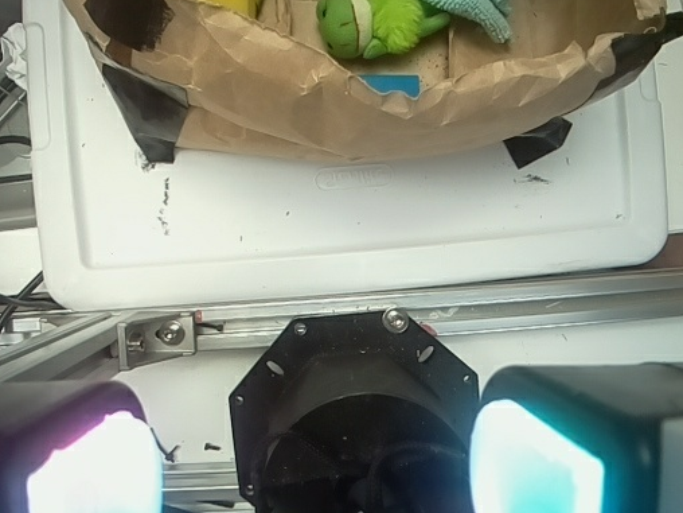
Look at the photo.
the white lid at x=335, y=218 camera depth: 30.5 centimeters
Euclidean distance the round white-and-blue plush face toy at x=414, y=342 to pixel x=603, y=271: no round white-and-blue plush face toy in view
